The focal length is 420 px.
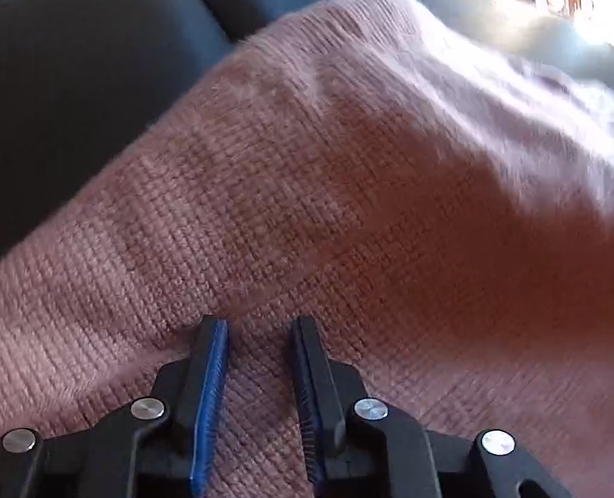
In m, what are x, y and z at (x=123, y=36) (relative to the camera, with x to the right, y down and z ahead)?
(-0.109, -0.128, 0.214)

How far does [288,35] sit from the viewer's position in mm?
157

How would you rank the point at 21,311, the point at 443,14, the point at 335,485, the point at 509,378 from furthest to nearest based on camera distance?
the point at 443,14
the point at 509,378
the point at 21,311
the point at 335,485

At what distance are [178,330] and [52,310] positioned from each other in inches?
1.48

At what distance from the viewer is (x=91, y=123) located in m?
0.175

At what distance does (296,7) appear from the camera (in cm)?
27.5

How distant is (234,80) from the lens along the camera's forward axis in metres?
0.147

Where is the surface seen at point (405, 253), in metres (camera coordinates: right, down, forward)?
(0.031, 0.002, 0.131)

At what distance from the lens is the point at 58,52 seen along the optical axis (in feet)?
0.640

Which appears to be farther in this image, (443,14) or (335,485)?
(443,14)

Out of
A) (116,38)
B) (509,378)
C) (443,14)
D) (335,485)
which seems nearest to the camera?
(335,485)

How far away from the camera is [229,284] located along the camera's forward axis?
0.121 m

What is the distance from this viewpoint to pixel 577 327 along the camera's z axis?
0.132 meters

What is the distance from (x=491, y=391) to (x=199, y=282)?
0.316 ft

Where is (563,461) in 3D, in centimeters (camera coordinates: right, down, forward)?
(8.7, 7.2, 10.8)

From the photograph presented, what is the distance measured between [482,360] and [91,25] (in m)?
0.276

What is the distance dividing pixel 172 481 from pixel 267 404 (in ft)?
0.145

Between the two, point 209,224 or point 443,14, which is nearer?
point 209,224

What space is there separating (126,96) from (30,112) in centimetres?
5.2

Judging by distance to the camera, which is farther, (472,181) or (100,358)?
(472,181)

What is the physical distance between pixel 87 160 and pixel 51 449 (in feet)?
0.448

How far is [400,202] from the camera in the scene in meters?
0.135

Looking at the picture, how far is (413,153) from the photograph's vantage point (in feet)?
0.458
